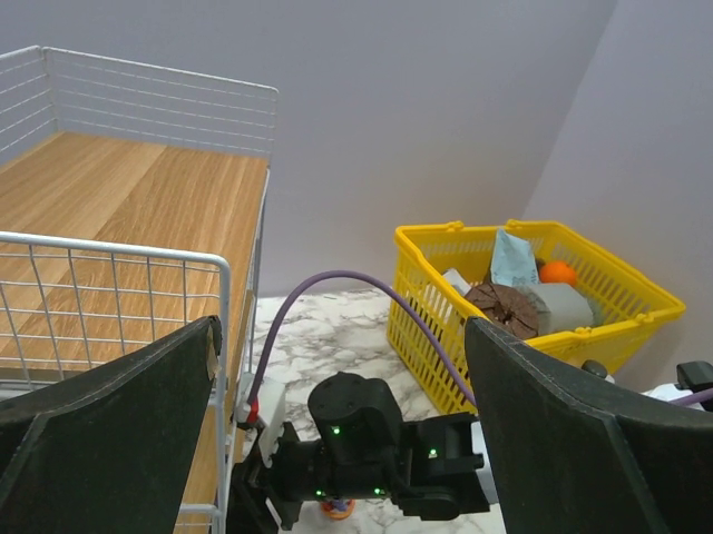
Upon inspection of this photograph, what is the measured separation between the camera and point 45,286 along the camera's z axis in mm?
220

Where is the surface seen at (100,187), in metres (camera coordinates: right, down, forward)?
(-0.192, -0.063, 0.320)

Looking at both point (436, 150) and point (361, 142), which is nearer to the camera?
point (361, 142)

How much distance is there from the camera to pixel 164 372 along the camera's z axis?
10.9 cm

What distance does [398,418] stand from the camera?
1.307ft

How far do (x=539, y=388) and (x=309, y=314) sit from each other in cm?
83.1

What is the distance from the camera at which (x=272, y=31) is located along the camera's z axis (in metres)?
0.659

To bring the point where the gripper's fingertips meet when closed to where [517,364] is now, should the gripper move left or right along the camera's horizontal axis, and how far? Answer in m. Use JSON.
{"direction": "right", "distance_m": 0.043}

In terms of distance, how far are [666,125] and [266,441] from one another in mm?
875

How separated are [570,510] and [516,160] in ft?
3.348

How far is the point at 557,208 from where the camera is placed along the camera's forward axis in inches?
40.49

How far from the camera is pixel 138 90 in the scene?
1.271 ft

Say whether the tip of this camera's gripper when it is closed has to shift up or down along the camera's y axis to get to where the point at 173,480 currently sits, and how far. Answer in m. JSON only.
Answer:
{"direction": "down", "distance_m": 0.036}

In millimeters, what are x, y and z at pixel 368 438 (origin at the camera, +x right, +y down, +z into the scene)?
(7, 143, 374)

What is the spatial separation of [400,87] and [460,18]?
0.505ft

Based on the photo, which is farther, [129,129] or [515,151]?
[515,151]

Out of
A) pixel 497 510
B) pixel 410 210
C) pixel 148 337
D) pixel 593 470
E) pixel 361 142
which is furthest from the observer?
pixel 410 210

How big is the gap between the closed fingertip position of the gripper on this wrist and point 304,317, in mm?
756

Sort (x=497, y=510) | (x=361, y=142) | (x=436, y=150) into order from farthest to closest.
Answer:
(x=436, y=150) → (x=361, y=142) → (x=497, y=510)

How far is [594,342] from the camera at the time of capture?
65.5 cm

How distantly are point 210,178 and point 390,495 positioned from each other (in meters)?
0.321

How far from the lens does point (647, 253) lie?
2.779 feet

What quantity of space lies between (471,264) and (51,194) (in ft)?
2.448

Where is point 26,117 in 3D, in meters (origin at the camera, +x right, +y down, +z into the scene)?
(-0.268, -0.125, 0.347)

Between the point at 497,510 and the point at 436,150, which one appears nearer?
the point at 497,510

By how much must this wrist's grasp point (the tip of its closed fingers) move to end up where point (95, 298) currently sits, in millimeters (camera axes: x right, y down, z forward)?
(-129, -5, 72)

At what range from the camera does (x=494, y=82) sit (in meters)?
0.857
